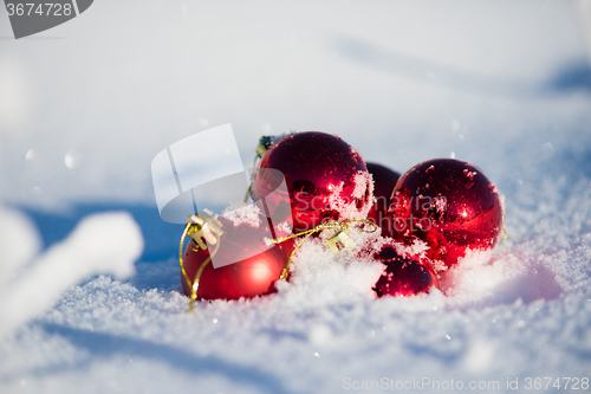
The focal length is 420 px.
Depth to the snow-covered ornament seen at column 317, row 179, please. Report lengths in cm.
Around 21.1 cm.
Distance of the point at column 462, row 186 from the lens? Report lengths in cm.
Around 22.2 cm.
Work out how far the point at column 298, row 231 is from the camera's viewpoint. Report lengths in cm.
Around 22.6 cm.
